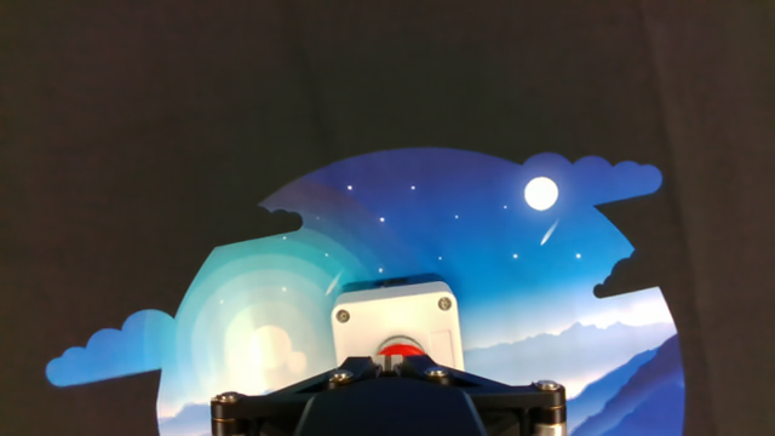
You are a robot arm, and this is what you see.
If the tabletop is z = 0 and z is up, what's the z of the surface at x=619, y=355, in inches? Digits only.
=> 0.0
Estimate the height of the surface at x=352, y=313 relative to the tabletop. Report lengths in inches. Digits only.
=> 2.5
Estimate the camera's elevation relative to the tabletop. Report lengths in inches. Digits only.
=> 14.3
